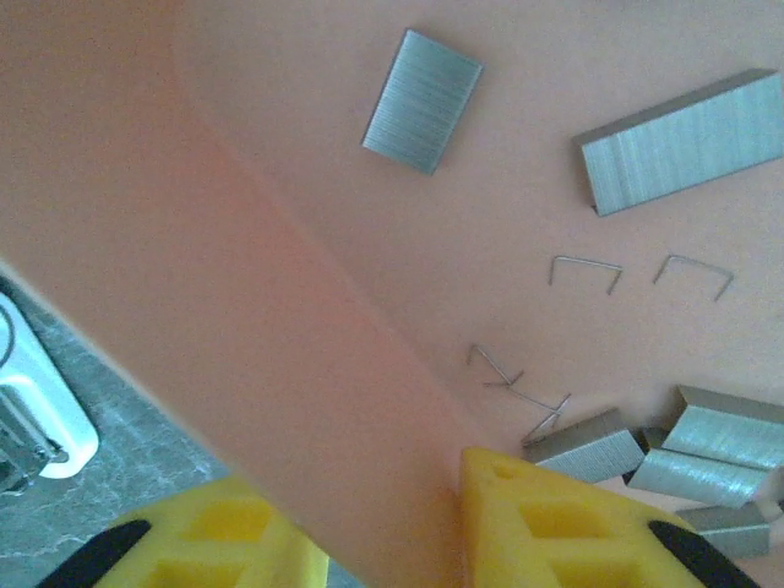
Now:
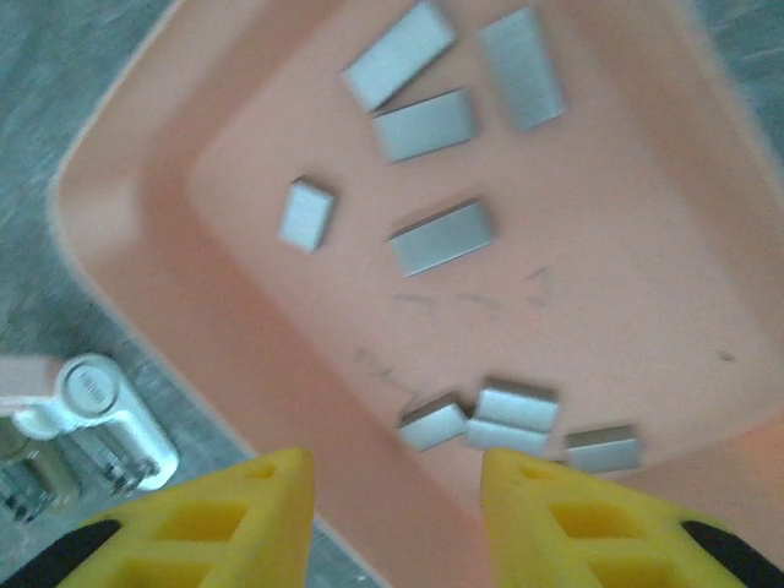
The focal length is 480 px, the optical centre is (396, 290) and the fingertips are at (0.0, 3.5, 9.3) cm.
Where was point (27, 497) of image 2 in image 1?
out of view
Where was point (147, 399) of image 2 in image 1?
[59, 359]
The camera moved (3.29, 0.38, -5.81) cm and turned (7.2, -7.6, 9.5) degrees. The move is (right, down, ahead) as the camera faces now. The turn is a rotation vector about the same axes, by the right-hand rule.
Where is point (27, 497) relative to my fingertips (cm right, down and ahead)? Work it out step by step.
Same point in image 1: out of view, so can't triangulate
Depth ≈ 21.1 cm
Right of the camera ≈ -16.4 cm
Down from the camera ≈ 9.2 cm
Offset = (right, down, depth) − fingertips = (-16.4, 9.2, 21.1) − (0.0, 3.5, 9.3) = (-16.4, 5.7, 11.8) cm
If I closed now, would that point be between the fingertips? no
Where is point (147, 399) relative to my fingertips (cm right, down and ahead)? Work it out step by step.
Same point in image 1: (59, 359)
Lens distortion: small
Corrected for the turn = (59, 359) rotated by (-7.2, 7.6, -9.5) degrees = (157, 462)
Parallax in y = 462 − 399 = 63 px
Pixels from centre = 462 − 290 = 172 px
Depth = (focal length × move down − pixels from centre × move ahead) ÷ parallax = (480 × 0.38 − 172 × (-5.81)) ÷ 63 = (182.4 − (-999.32)) ÷ 63 = 1181.72 ÷ 63 = 18.8 cm
Right of the camera = (x − centre x) × depth ÷ focal length = (147 − 396) × 18.8 ÷ 480 = -9.8 cm
Down from the camera = (y − centre y) × depth ÷ focal length = (399 − 290) × 18.8 ÷ 480 = 4.3 cm
Offset = (right, down, depth) − fingertips = (-9.8, 4.3, 18.8) − (0.0, 3.5, 9.3) = (-9.8, 0.8, 9.5) cm
If I closed now, would that point be between the fingertips? no
